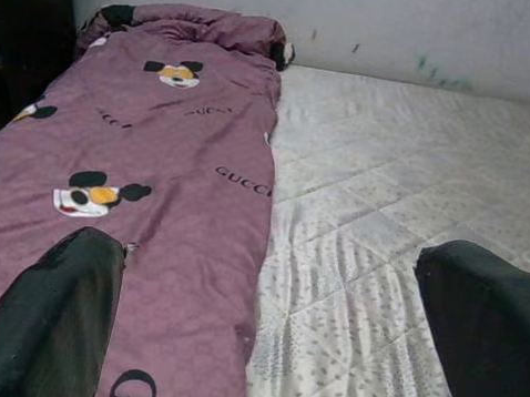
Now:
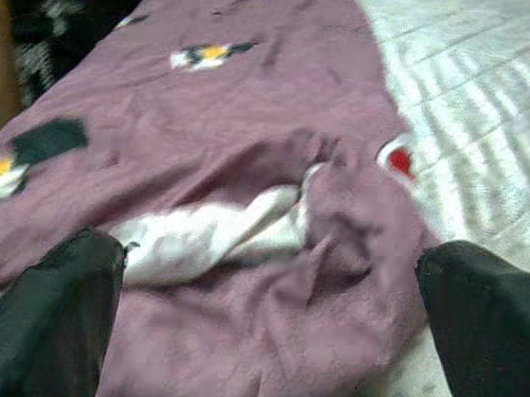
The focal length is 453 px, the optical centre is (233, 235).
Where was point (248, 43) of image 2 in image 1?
[141, 189]
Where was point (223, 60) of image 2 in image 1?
[108, 210]
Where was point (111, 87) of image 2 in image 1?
out of view
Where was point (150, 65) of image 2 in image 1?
[29, 200]
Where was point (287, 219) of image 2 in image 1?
out of view
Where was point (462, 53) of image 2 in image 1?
[347, 241]
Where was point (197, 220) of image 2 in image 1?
out of view
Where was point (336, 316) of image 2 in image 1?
out of view
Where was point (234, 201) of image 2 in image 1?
out of view
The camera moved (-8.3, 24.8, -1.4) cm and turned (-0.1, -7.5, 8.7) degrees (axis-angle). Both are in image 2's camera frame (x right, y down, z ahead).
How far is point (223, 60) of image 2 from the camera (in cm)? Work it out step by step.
Same point in image 1: (108, 210)
Lens distortion: small
With the camera's turn undone = (108, 210) rotated by (0.1, 7.5, -8.7) degrees = (167, 224)
Shift in y = 224 − 60 = 164 px
Pixels from centre = 224 − 235 = -11 px
Depth = (focal length × move down − pixels from centre × move ahead) ÷ shift = (453 × 24.8 − (-11) × (-1.4)) ÷ 164 = (11234.4 − 15.4) ÷ 164 = 11219 ÷ 164 = 68.4 cm
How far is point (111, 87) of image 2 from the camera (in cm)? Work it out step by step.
Same point in image 1: out of view, so can't triangulate
Depth by eye ≈ 64.4 cm
